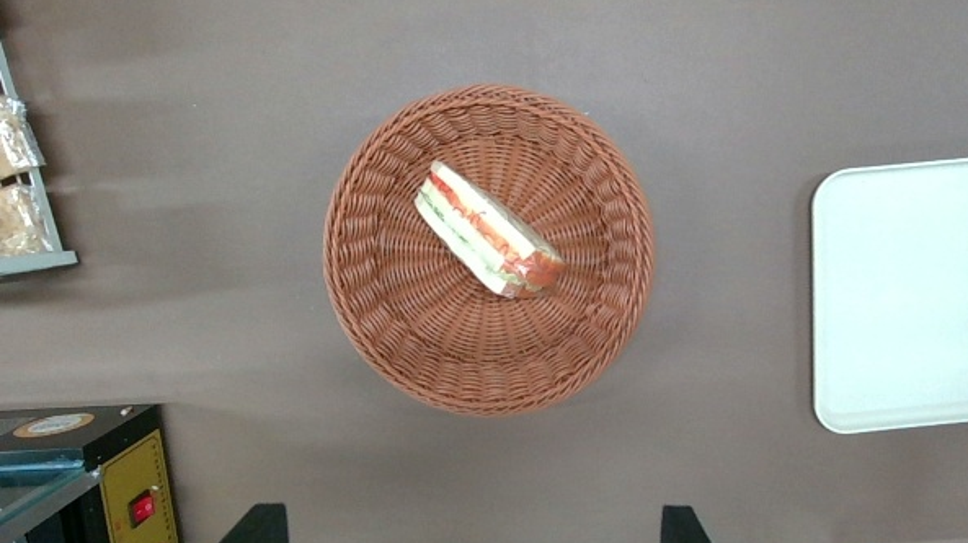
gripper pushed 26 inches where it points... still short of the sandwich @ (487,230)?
no
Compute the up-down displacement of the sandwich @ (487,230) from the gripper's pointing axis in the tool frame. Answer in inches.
2.3 inches up
